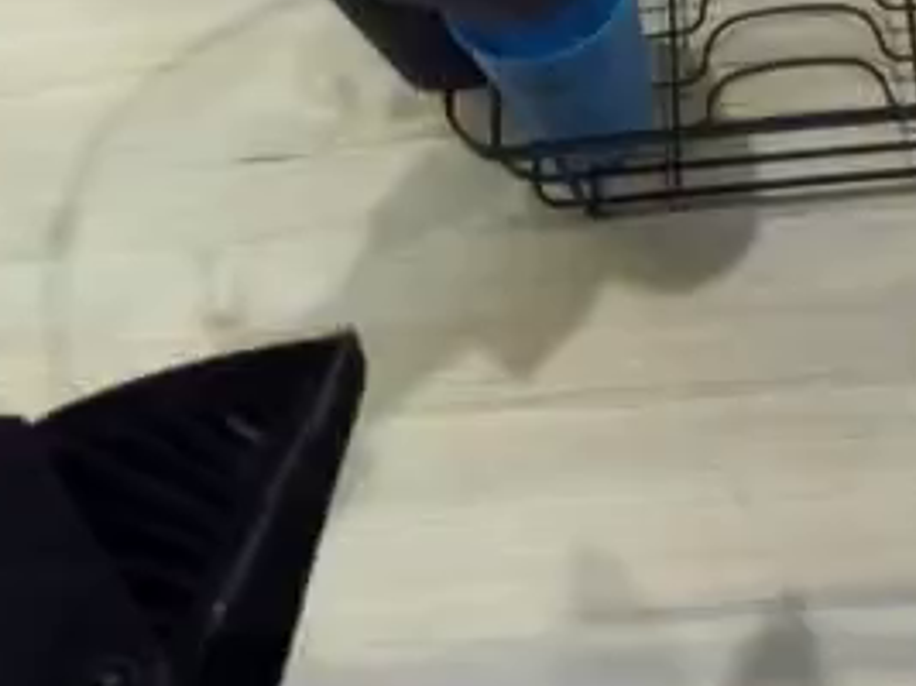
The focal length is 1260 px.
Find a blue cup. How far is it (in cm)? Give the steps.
Pixel: (567, 60)
Opposite edges: (505, 103), (635, 14)
Span in pixels = sqrt((635 - 505)**2 + (103 - 14)**2) = 158 px
Real span ~ 6.3 cm
Depth = focal length * real span / span in pixels = 1260 * 6.3 / 158 = 50.2 cm
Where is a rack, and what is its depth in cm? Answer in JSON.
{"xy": [903, 46], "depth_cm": 57.8}
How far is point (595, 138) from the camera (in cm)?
52.0
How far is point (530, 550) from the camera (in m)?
0.512
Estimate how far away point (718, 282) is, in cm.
54.8
